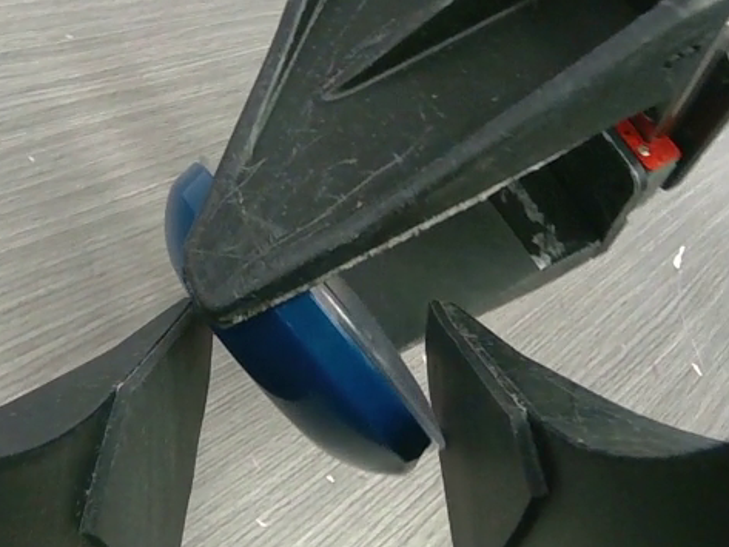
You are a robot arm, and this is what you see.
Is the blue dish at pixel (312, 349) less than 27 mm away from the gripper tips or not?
no
